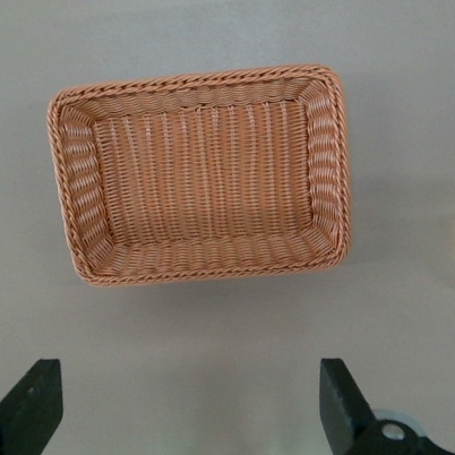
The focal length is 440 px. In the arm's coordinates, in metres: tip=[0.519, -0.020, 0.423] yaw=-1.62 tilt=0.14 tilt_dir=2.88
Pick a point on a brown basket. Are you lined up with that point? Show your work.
Brown basket: pixel (195, 176)
Where the gripper would land: (221, 178)
Offset right in the picture ≈ -0.034 m
Offset up in the picture ≈ 0.003 m
Picture right, in the arm's axes = (cos(yaw), sin(yaw)) = (cos(-1.62), sin(-1.62)) = (-0.049, -0.999)
Picture up, in the arm's axes = (-sin(yaw), cos(yaw)) = (0.999, -0.049)
Move = offset right × picture right + offset up × picture up = -0.034 × (-0.049, -0.999) + 0.003 × (0.999, -0.049) = (0.005, 0.034) m
Goal = tip + move = (0.519, -0.020) + (0.005, 0.034) = (0.524, 0.014) m
Distance to move = √(0.005² + 0.034²) = 0.034 m
Lined up (within 0.02 m)? 0.034 ≥ 0.02, so no
